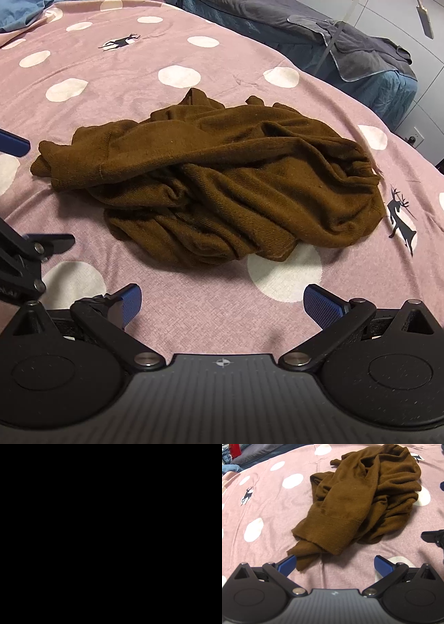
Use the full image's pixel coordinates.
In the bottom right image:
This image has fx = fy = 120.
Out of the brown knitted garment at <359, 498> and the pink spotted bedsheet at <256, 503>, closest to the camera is the brown knitted garment.
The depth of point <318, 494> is 23.3 centimeters.
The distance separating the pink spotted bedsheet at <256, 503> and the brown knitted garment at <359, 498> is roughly 30.6 centimeters.
